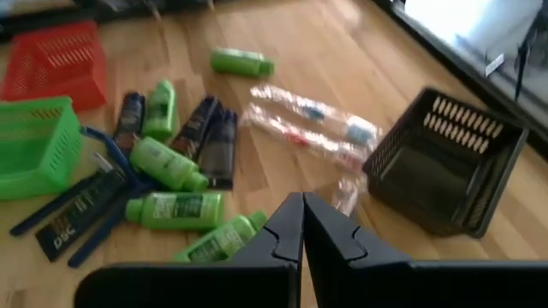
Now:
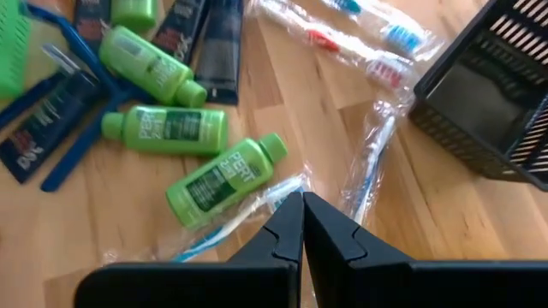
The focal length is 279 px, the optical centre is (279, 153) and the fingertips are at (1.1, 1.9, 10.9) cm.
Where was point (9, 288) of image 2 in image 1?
out of view
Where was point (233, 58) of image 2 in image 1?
[229, 155]
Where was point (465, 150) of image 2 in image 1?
[415, 214]
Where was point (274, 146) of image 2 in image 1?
[260, 220]
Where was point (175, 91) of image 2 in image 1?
[184, 181]
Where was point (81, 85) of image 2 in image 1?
[114, 180]
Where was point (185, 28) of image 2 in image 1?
[194, 136]
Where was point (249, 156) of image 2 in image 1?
[240, 228]
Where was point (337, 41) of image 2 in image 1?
[308, 139]
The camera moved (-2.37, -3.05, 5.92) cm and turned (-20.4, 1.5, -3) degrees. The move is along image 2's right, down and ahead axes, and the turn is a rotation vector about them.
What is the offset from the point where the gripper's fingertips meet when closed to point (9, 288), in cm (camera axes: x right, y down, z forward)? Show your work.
In image 1: out of view, so can't triangulate
Estimated depth ≈ 20.9 cm
Right of the camera ≈ -20.5 cm
Down from the camera ≈ 10.2 cm
Offset = (right, down, depth) - fingertips = (-20.5, 10.2, 20.9) - (1.1, 1.9, 10.9) = (-21.6, 8.3, 10.0) cm
Is that point where the fingertips would close? no
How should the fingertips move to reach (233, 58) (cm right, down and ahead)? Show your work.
In image 1: (229, 155)
Lens distortion: small
With the camera's turn undone = (229, 155) rotated by (20.4, -1.5, 3) degrees = (220, 48)
Shift in x = 220 - 233 = -13 px
Pixels from centre = 220 - 279 = -59 px
Depth = (focal length * move right - pixels from centre * move ahead) / shift = (279 * (-2.37) - (-59) * 5.92) / (-13) = (-661.23 - (-349.28)) / (-13) = -311.95 / (-13) = 24.0 cm
Right of the camera = (x - centre x) * depth / focal length = (233 - 279) * 24.0 / 279 = -4.0 cm
Down from the camera = (y - centre y) * depth / focal length = (58 - 153) * 24.0 / 279 = -8.2 cm
Offset = (right, down, depth) - fingertips = (-4.0, -8.2, 24.0) - (1.1, 1.9, 10.9) = (-5.1, -10.1, 13.1) cm
Is that point where the fingertips would close? no
